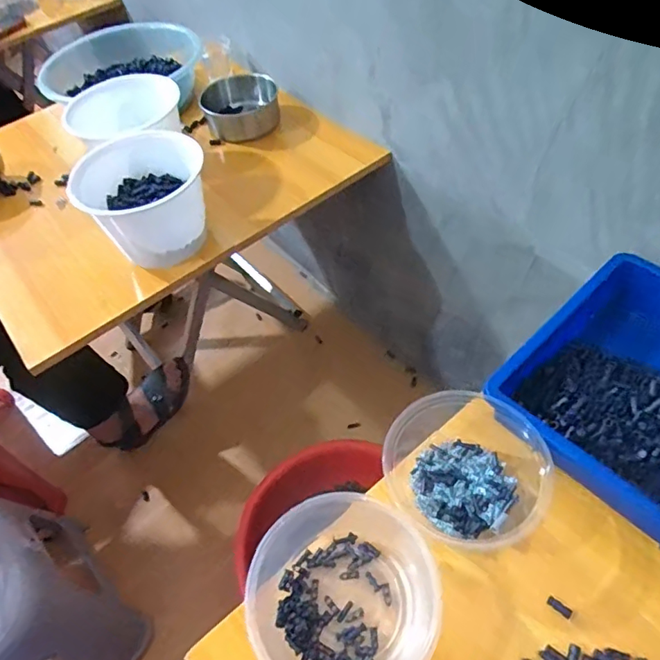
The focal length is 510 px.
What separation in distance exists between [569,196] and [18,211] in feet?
2.849

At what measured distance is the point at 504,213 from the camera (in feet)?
2.277

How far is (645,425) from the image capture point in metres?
0.477

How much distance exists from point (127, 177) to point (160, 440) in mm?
631

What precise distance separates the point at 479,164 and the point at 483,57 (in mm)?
134

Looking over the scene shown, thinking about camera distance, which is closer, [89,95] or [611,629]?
[611,629]

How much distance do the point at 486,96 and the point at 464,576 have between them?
0.530 meters

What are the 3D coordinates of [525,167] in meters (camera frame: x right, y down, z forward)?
(0.239, -0.200, 0.628)

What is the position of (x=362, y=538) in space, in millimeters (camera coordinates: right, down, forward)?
(29, 185, 453)

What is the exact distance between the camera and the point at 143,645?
0.872 m

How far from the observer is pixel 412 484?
47.5 centimetres

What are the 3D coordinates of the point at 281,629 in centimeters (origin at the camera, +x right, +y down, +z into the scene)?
(-3.9, 24.1, 40.8)

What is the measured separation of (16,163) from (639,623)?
107.3 cm

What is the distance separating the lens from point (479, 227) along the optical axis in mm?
753

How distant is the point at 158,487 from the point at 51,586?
38.7 cm

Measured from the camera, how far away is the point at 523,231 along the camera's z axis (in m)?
0.681

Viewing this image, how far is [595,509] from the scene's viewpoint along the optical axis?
454 millimetres

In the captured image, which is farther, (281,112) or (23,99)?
(23,99)

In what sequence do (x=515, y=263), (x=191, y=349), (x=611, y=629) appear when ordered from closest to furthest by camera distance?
(x=611, y=629)
(x=515, y=263)
(x=191, y=349)

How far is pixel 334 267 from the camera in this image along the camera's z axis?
1.230 metres

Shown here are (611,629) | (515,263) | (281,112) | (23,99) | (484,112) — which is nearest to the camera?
(611,629)

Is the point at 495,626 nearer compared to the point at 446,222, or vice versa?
the point at 495,626

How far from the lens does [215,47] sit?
3.198ft
